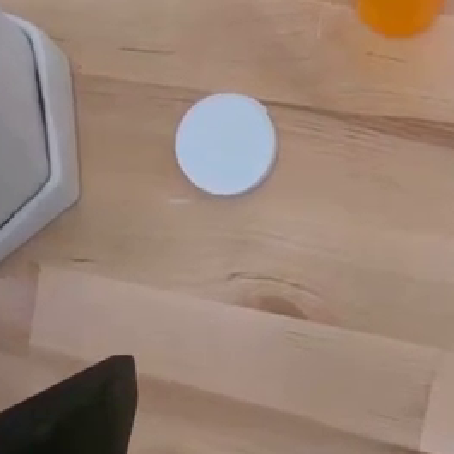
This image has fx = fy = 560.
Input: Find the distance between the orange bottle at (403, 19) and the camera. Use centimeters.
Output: The camera is 22.3 centimeters from the orange bottle at (403, 19).
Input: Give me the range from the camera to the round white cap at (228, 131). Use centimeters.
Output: Somewhere near 24.8 centimeters.
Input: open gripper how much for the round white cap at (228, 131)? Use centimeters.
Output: Just about 4.5 centimeters.
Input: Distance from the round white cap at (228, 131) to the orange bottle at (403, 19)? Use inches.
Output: Looks like 3.4 inches.
